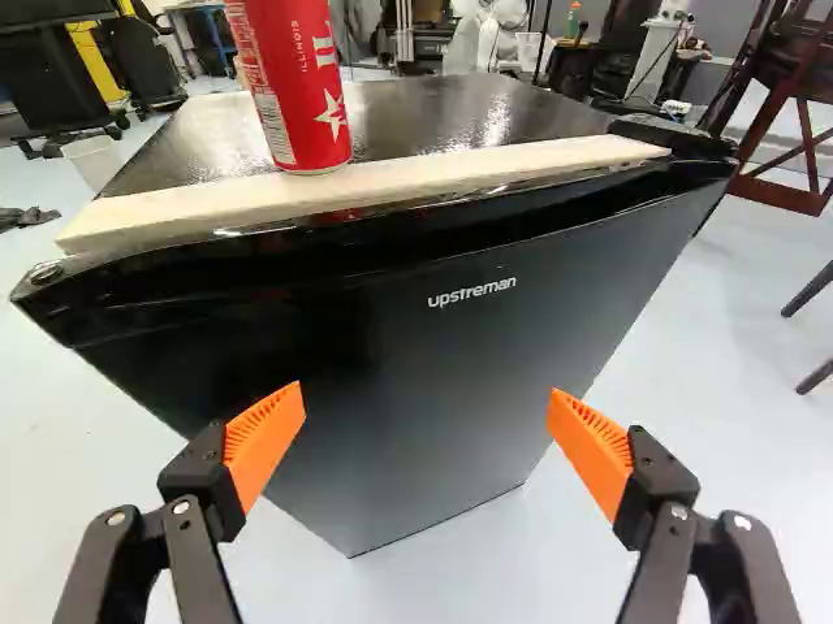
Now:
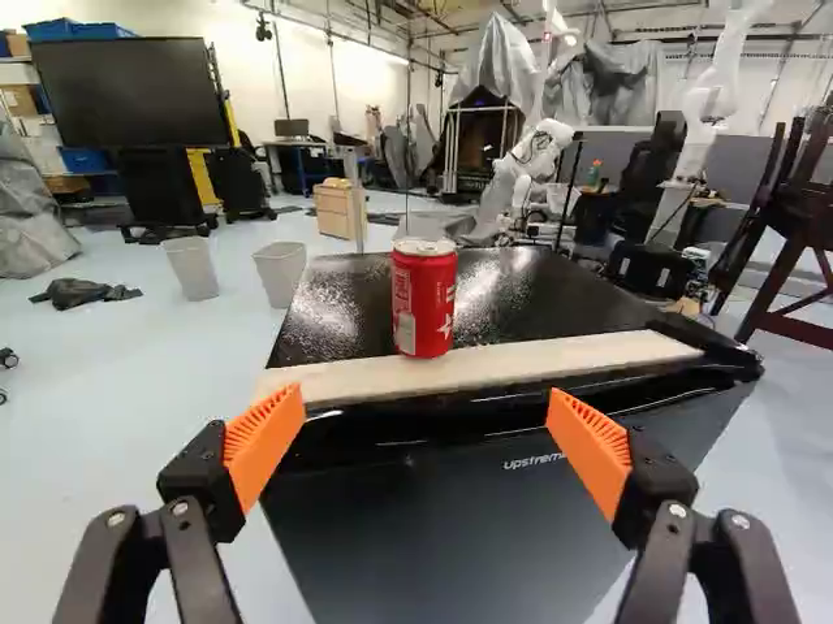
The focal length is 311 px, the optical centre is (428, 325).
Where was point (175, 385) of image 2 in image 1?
hidden
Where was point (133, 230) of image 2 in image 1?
[33, 143]
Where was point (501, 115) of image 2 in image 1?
out of view
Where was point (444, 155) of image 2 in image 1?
[395, 7]
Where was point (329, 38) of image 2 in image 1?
out of view
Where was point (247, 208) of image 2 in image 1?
[161, 98]
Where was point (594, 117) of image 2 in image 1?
out of view
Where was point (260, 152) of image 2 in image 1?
[163, 22]
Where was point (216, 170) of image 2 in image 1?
[110, 50]
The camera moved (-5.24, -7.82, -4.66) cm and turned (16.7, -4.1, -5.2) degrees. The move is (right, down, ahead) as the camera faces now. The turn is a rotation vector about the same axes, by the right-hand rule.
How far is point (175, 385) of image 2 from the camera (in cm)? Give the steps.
Same point in image 1: hidden, so can't triangulate
Depth ≈ 139.7 cm
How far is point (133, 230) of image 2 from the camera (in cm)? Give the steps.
Same point in image 1: (33, 143)
Lens distortion: too large to triangulate
Depth ≈ 367.5 cm
